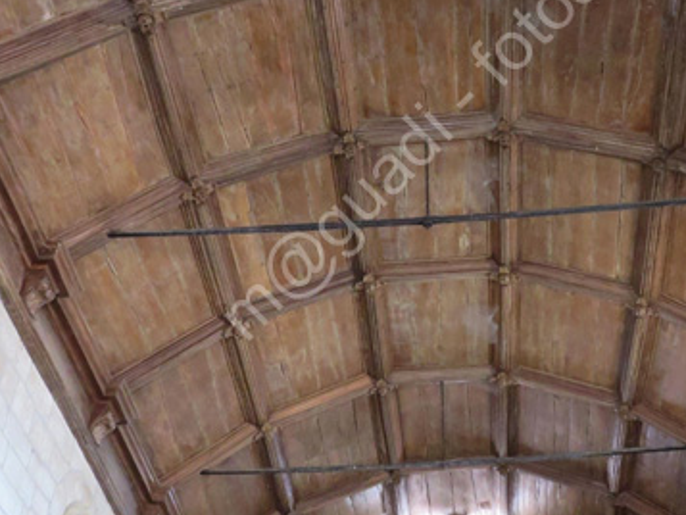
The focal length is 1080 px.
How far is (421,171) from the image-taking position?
28.1 feet

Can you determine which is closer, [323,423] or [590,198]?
[590,198]

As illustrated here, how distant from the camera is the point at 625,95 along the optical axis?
759 cm

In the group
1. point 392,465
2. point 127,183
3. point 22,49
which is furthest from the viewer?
point 392,465

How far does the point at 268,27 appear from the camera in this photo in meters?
7.49

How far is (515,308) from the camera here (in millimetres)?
9678

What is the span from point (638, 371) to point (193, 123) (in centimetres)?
455

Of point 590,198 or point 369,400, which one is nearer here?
point 590,198

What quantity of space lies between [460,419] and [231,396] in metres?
2.65

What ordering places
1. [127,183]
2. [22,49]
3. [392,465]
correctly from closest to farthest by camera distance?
[22,49], [127,183], [392,465]

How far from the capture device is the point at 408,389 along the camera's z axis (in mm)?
10819

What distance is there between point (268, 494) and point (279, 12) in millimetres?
5667

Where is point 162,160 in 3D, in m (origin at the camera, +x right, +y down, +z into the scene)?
(-1.29, -0.70, 7.86)

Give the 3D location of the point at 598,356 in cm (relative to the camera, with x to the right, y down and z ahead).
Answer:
(230, 89, 972)

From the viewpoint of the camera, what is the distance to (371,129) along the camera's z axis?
26.8 ft

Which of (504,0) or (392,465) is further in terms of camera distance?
(392,465)

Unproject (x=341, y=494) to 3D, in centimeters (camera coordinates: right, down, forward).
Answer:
(-1, 251, 1179)

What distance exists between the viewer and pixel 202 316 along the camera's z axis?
29.4 ft

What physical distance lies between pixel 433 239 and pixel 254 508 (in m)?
3.84

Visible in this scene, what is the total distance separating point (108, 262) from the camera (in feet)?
26.5

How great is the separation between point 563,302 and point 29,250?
14.9 feet

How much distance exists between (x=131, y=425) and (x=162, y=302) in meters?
1.14

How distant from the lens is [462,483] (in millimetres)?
12313
